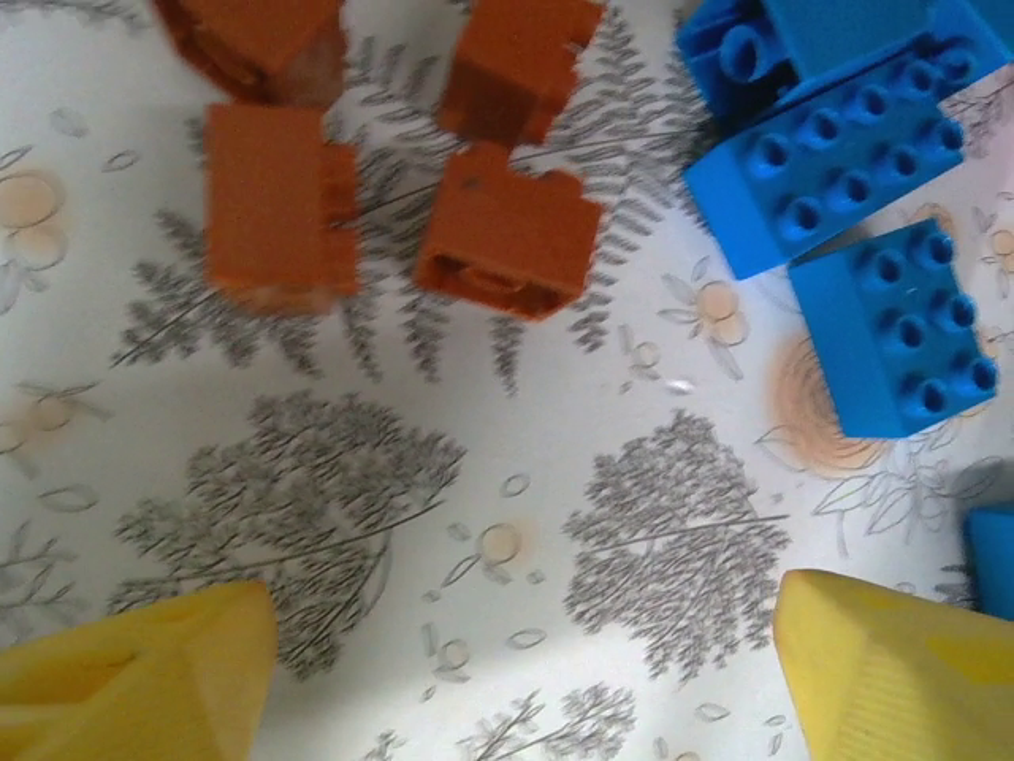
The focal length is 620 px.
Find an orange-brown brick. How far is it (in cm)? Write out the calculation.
Pixel: (509, 246)
Edge pixels: (435, 209), (591, 255)
Span in the image = √((591 - 435)² + (255 - 209)²) = 163 px
Actual span ≈ 3.0 cm
Depth = focal length × actual span / span in the image = 620 × 3.0 / 163 = 11.4 cm
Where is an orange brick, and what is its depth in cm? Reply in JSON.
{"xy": [270, 51], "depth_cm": 10.7}
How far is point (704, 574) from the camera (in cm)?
15.2
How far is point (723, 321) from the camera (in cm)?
15.8
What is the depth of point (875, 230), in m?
0.17
